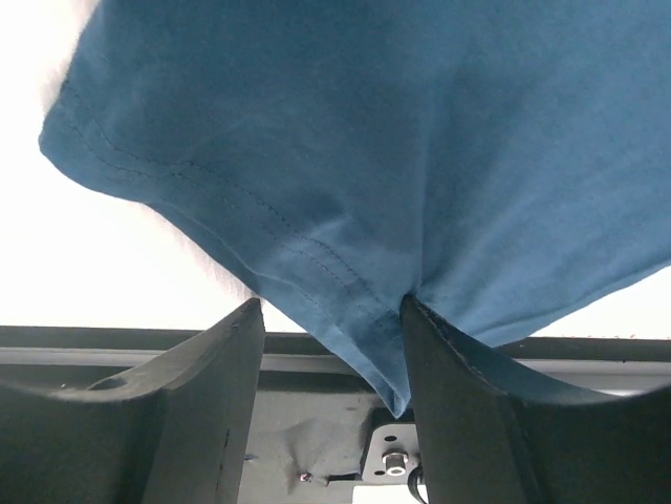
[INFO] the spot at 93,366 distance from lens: 177 millimetres
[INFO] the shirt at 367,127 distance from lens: 112 millimetres
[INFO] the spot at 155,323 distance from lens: 160 millimetres
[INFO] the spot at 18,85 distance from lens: 104 millimetres
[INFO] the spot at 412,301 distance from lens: 134 millimetres
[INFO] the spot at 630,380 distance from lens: 207 millimetres
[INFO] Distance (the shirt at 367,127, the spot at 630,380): 200 millimetres
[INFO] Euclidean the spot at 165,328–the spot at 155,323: 4 millimetres
